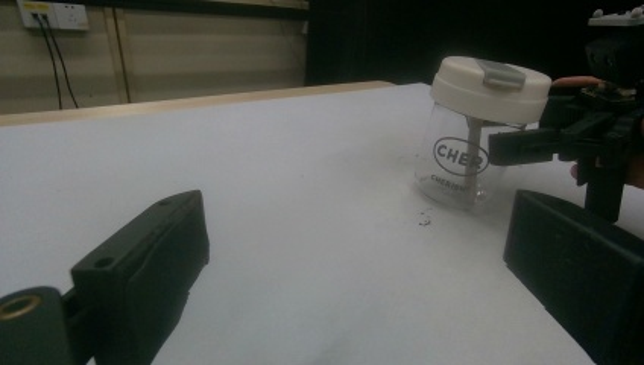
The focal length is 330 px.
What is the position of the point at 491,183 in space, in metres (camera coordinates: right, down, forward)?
(0.141, 0.000, 0.275)

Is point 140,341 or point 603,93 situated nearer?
point 140,341

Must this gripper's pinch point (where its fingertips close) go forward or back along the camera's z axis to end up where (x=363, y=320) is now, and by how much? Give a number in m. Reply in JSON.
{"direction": "forward", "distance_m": 0.066}

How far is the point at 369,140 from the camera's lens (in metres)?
0.397

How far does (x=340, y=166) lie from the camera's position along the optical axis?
332mm

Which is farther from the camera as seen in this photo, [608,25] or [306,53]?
[306,53]

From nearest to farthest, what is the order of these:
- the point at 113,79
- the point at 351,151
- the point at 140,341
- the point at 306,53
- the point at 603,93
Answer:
the point at 140,341 < the point at 603,93 < the point at 351,151 < the point at 113,79 < the point at 306,53

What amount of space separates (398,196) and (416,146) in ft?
0.420

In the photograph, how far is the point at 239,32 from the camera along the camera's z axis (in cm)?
153.5

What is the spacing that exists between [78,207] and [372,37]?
1.232m

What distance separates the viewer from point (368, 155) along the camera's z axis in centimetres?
36.1

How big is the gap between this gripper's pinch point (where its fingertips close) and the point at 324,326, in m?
0.091

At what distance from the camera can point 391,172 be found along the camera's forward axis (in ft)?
1.091

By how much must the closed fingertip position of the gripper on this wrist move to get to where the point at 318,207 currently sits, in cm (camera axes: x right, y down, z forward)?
(-1.3, 1.2, 15.2)

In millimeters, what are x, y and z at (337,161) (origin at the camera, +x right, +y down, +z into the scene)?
(16, -21, 338)

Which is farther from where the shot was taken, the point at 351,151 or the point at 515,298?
the point at 351,151

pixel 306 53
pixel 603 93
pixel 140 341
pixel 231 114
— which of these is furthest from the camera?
pixel 306 53

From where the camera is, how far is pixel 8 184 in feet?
0.801

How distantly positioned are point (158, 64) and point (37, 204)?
4.396ft

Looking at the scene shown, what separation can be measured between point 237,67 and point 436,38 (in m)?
1.010

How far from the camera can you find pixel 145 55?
4.322 feet

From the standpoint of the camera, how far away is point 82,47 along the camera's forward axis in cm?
116.2

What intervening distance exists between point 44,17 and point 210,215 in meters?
1.279

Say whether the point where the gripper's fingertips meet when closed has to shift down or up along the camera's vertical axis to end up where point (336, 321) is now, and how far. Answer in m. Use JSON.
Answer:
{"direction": "down", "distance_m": 0.067}

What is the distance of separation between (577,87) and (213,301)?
1.054ft

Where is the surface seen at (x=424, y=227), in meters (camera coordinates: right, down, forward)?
(0.081, 0.035, 0.261)

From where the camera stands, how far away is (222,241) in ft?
0.721
